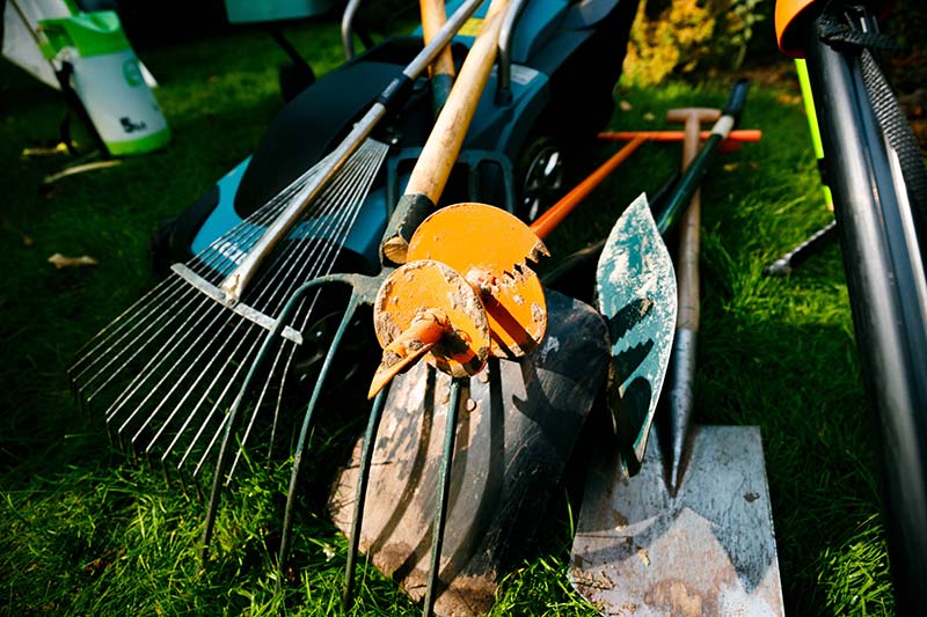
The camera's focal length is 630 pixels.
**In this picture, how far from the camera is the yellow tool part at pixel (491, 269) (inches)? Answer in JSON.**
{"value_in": 20.6}

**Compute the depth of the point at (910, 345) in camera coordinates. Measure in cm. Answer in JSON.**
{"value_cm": 38.4}

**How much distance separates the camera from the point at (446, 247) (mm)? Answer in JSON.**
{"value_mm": 529}

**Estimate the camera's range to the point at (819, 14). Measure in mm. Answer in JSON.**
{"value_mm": 483}

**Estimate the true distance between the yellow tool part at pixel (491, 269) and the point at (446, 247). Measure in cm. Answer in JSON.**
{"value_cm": 4.3}

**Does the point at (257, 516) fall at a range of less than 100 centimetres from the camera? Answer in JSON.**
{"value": true}

